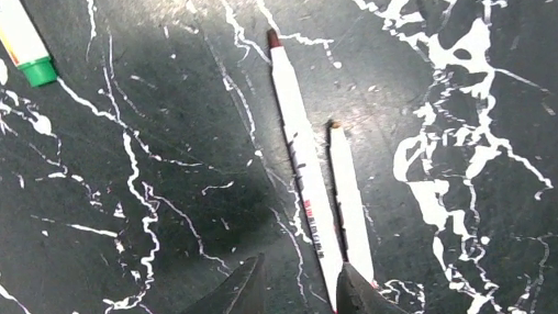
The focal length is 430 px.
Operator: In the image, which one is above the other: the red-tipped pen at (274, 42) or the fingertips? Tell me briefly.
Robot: The red-tipped pen at (274, 42) appears above the fingertips in the image.
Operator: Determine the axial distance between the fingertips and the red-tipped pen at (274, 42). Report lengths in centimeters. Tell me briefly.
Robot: The red-tipped pen at (274, 42): 7.1 centimeters.
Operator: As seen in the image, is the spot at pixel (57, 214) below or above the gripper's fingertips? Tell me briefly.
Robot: In the image, the spot at pixel (57, 214) is above the gripper's fingertips.
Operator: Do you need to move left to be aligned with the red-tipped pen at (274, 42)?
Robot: yes
